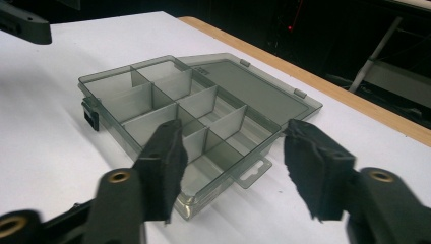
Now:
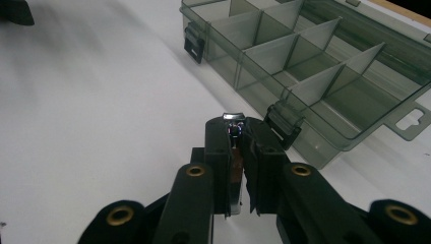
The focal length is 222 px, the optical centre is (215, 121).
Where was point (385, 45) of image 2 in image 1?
[247, 106]
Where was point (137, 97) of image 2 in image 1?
[28, 171]
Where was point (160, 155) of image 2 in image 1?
hidden
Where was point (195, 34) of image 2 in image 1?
[89, 108]
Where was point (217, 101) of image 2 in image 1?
[108, 166]
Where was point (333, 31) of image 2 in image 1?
[215, 95]
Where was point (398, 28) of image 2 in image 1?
[277, 85]
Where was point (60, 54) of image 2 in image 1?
out of view
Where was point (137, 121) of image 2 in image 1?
[22, 196]
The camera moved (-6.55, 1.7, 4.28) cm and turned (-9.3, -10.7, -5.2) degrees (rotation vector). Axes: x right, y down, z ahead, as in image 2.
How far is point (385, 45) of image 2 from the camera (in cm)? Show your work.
Same point in image 1: (247, 106)
Lens distortion: small
Corrected for the turn = (247, 106) rotated by (9.3, 10.7, 5.2) degrees = (295, 73)
Shift in x = 295 - 385 = -90 px
Pixels from centre = 295 - 215 = 80 px
Depth = (focal length * move right - pixels from centre * move ahead) / shift = (222 * (-6.55) - 80 * 4.28) / (-90) = (-1454.1 - 342.4) / (-90) = -1796.5 / (-90) = 20.0 cm
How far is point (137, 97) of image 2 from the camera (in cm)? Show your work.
Same point in image 1: (28, 171)
Lens distortion: small
Corrected for the turn = (28, 171) rotated by (9.3, 10.7, 5.2) degrees = (90, 117)
Shift in x = 90 - 137 = -47 px
Pixels from centre = 90 - 215 = -125 px
Depth = (focal length * move right - pixels from centre * move ahead) / shift = (222 * (-6.55) - (-125) * 4.28) / (-47) = (-1454.1 - (-535)) / (-47) = -919.1 / (-47) = 19.6 cm
